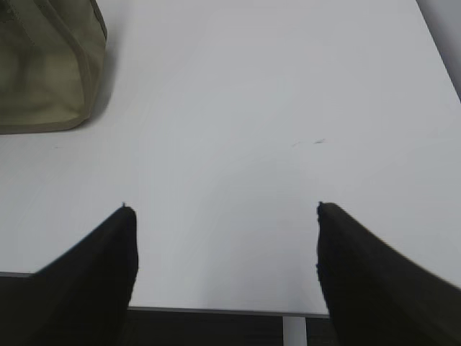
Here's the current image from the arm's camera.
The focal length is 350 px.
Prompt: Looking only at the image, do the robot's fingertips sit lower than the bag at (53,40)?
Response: yes

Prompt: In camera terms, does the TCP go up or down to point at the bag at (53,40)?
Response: up

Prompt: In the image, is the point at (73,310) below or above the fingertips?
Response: below

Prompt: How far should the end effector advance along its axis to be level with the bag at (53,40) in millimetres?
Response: 273 mm

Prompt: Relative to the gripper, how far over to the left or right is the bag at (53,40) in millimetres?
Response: 167 mm to the left

